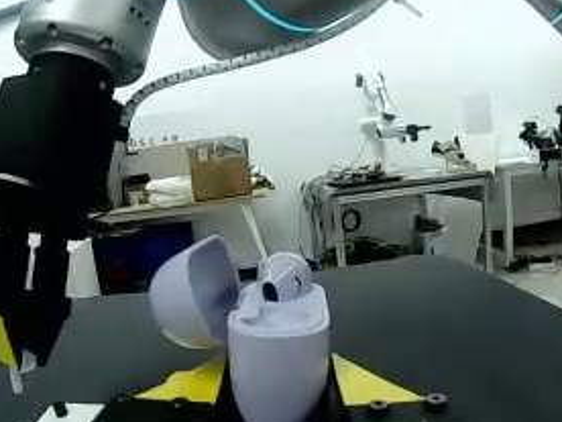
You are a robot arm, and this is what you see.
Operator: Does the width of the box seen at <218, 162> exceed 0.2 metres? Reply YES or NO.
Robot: YES.
